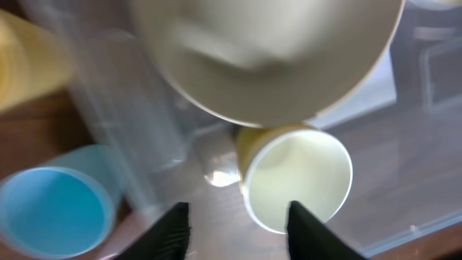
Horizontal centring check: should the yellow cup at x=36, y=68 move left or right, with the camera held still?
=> right
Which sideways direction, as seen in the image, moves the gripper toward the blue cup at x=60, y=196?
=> left
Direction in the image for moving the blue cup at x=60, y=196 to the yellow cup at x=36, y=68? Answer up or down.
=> up
